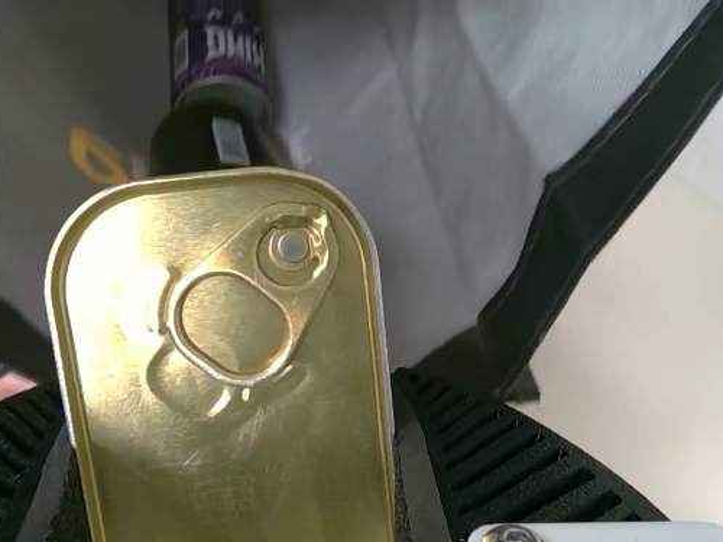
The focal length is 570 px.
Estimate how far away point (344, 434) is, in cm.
9.7
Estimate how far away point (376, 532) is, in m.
0.098
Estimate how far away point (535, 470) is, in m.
0.083
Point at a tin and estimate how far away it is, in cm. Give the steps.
Location: (249, 505)
Edge pixels: (79, 454), (391, 420)
Apparent size = sqrt((391 - 79)^2 + (454 - 420)^2) = 314 px
True size: about 5.3 cm
Depth = focal length * true size / apparent size = 570 * 5.3 / 314 = 9.6 cm
